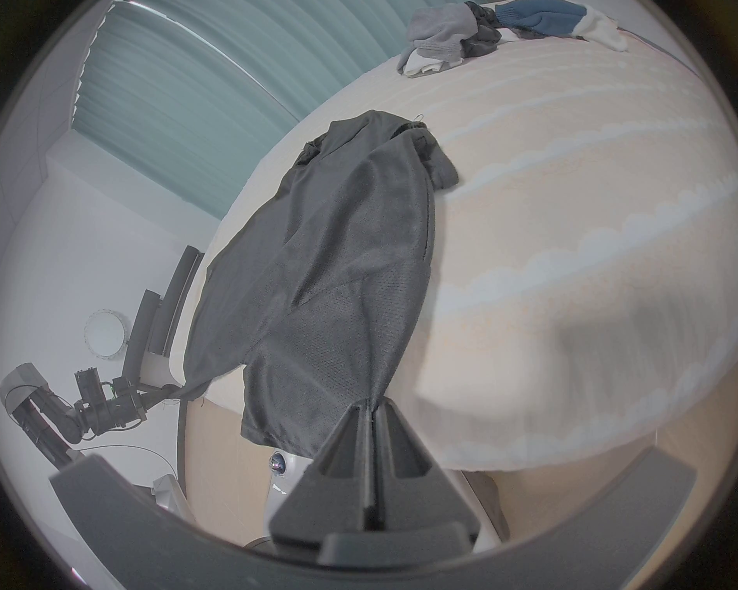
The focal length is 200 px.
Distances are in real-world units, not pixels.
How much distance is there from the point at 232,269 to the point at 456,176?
0.394 meters

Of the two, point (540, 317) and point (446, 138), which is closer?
point (540, 317)

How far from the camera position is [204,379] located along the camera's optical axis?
251 mm

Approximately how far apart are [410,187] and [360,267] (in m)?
0.065

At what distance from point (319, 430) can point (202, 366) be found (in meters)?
0.282

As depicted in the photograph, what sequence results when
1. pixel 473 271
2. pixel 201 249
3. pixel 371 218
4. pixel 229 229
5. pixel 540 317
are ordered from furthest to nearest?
pixel 201 249 > pixel 229 229 > pixel 371 218 > pixel 473 271 > pixel 540 317

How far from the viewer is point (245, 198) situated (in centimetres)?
65.9

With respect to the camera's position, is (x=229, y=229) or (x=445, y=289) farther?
(x=229, y=229)

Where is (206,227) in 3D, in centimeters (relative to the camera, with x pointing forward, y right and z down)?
(192.1, -193.3, -80.7)

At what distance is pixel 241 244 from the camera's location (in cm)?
36.6

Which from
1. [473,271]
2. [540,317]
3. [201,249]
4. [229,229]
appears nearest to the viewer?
[540,317]

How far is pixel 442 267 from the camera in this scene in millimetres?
108

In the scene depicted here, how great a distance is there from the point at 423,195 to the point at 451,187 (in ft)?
0.081

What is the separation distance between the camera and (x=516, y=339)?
73 mm

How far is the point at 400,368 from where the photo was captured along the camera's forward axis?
0.100 m

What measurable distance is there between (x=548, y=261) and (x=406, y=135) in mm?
139

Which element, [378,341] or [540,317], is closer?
[540,317]

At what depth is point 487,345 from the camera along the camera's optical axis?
7.9 centimetres

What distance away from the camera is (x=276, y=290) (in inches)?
7.45

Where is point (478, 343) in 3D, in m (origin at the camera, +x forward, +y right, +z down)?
(0.082, 0.049, 0.022)

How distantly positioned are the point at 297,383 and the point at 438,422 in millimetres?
95

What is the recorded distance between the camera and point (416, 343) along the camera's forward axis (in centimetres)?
10.1

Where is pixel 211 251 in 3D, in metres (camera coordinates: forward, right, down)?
(0.693, -0.655, -0.183)
